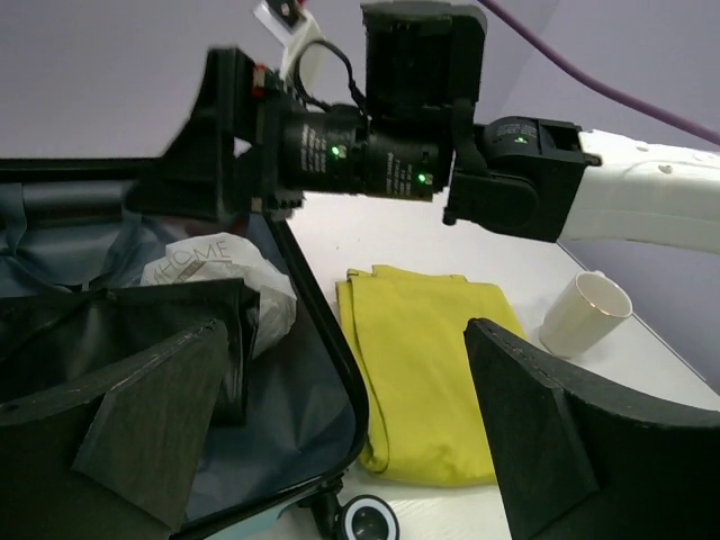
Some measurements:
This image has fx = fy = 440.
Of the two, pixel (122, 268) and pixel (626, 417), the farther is pixel (122, 268).
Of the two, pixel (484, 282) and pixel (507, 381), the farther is pixel (484, 282).
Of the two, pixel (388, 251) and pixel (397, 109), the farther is pixel (388, 251).
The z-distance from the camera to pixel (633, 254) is 80.5 cm.
